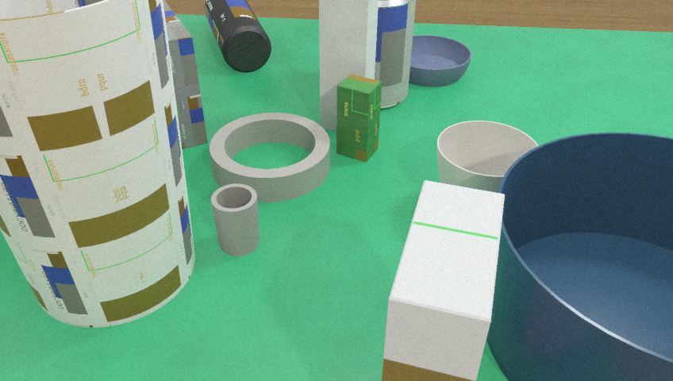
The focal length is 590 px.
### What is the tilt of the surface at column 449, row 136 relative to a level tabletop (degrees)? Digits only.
83

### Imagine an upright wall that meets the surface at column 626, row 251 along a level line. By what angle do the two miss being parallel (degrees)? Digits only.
90

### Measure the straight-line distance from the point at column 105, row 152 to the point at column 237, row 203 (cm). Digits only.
13.9

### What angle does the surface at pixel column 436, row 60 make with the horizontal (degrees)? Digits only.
1

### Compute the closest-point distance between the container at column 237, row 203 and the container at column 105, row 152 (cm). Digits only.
1.5

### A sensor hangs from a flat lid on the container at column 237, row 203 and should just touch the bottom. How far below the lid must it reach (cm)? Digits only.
4.0

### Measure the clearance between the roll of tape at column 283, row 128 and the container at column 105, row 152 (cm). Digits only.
5.3

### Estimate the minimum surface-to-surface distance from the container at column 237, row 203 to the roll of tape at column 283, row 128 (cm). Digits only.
3.3

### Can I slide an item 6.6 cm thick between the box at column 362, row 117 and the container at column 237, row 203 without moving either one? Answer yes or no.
Yes

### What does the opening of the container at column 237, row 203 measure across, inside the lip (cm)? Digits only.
2.4

